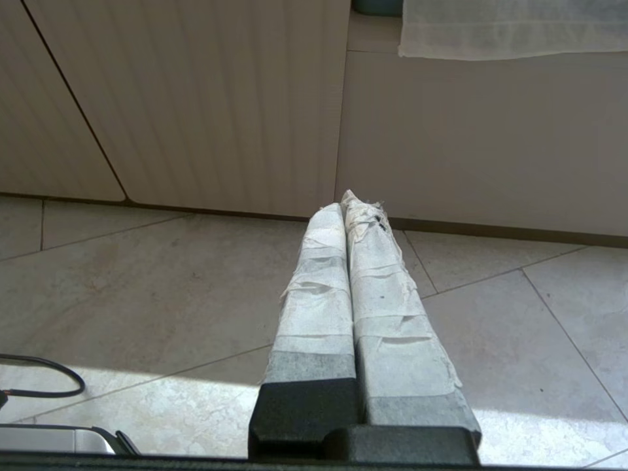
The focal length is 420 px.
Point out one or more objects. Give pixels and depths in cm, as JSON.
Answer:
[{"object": "cabinet", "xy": [184, 99], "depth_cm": 64.2}]

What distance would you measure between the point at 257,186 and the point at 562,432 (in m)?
0.67

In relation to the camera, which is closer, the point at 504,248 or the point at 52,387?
the point at 52,387

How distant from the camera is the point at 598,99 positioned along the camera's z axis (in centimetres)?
59.6

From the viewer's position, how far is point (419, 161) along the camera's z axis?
732mm

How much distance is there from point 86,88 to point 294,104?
1.059 ft

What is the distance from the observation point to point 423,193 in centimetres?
79.9

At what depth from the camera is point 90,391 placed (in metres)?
0.70

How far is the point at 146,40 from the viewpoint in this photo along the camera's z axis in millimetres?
568

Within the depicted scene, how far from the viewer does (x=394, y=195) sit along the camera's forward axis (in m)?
0.81

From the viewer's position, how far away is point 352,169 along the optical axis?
761mm

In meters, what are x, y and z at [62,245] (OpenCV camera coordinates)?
(-0.527, 0.021, 0.867)

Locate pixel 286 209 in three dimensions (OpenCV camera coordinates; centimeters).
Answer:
(-5.7, -5.3, 84.8)

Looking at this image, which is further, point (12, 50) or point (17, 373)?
point (17, 373)

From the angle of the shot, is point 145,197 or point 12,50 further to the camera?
point 145,197

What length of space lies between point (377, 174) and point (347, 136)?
106 mm

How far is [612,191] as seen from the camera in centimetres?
74.4

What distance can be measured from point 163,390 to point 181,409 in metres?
0.05
